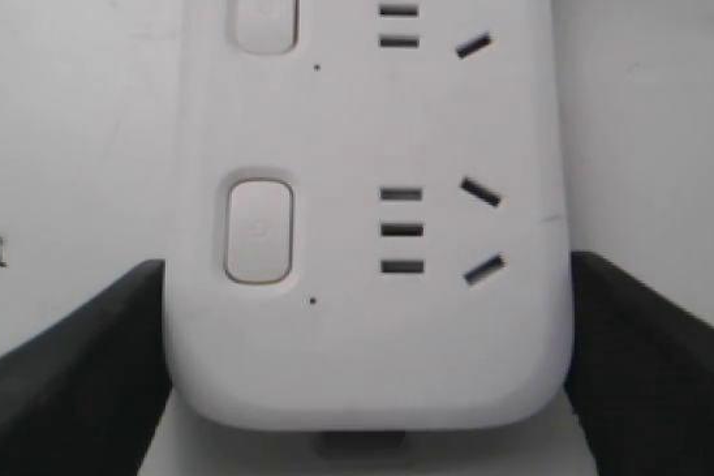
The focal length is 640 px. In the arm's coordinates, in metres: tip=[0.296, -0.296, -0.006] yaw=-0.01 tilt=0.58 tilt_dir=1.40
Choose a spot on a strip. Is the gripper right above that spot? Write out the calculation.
Strip: at (364, 357)
Going straight down, the gripper lands at: (370, 328)
Error right in the image ~ -0.003 m
Error up in the image ~ -0.004 m
Image right, in the arm's axes = (cos(yaw), sin(yaw)) = (cos(-0.01), sin(-0.01)) = (1.000, -0.010)
Image up, in the arm's axes = (-sin(yaw), cos(yaw)) = (0.010, 1.000)
Move = error right * image right + error up * image up = -0.003 * (1.000, -0.010) + (-0.004) * (0.010, 1.000) = (-0.003, -0.004) m
New position = tip + move = (0.296, -0.296) + (-0.003, -0.004) = (0.293, -0.300) m
Length of the move = sqrt((-0.003)**2 + (-0.004)**2) = 0.005 m
Lined up (within 0.02 m)? 0.005 < 0.02, so yes
